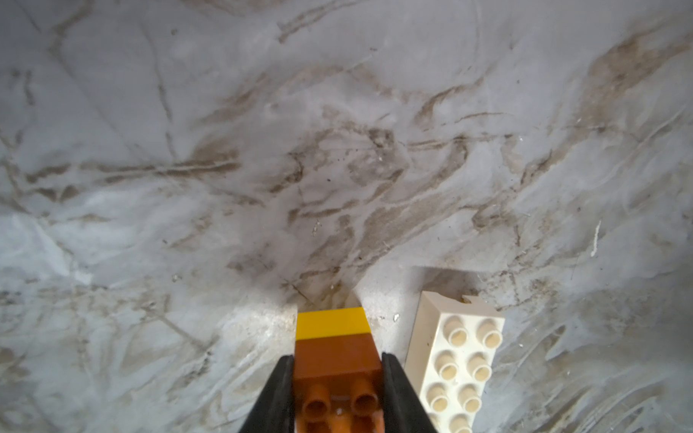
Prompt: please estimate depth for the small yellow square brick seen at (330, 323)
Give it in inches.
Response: 4.4

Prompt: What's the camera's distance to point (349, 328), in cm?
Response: 10.8

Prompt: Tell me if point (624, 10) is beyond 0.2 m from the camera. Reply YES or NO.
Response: NO.

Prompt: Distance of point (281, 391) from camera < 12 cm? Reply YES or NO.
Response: YES.

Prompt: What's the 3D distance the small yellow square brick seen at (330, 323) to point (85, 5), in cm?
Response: 14.2

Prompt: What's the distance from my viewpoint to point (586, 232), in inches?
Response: 5.3

